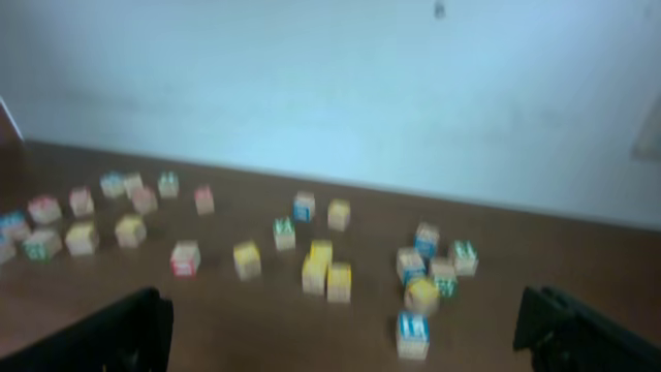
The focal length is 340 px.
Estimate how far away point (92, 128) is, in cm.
83.8
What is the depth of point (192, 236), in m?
0.562
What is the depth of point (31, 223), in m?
0.579
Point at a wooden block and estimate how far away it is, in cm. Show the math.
Location: (44, 210)
Opposite edges: (39, 197), (50, 222)
Size in pixels = √((50 - 39)² + (222 - 197)²) = 27 px
True size ≈ 5.0 cm
Distance from the camera = focal length × true size / size in pixels = 340 × 5.0 / 27 = 63.0 cm
